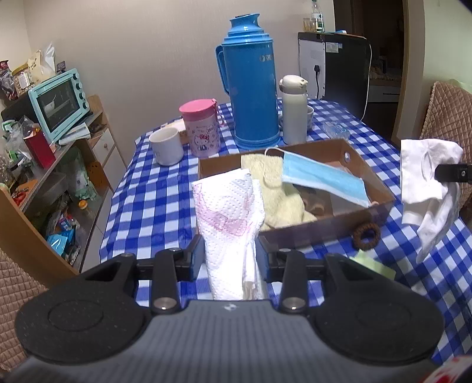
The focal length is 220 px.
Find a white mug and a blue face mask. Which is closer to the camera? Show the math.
White mug: at (166, 144), depth ~ 53.4 cm
Blue face mask: at (300, 171), depth ~ 37.5 cm
Comparison: 37.5 < 53.4
Closer: blue face mask
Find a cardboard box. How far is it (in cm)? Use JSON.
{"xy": [333, 152], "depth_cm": 47.5}
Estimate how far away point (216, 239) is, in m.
0.158
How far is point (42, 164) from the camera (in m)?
0.631
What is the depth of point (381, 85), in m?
2.517
